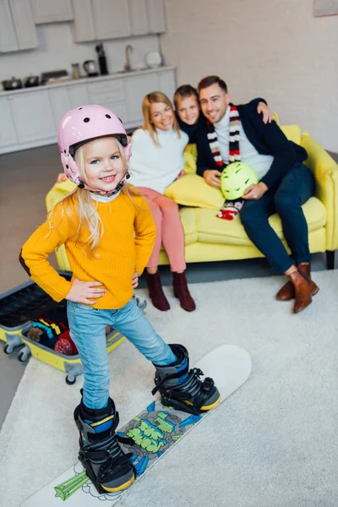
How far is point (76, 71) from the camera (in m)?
6.604
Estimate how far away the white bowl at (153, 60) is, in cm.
692.6
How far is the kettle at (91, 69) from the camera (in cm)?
664.8
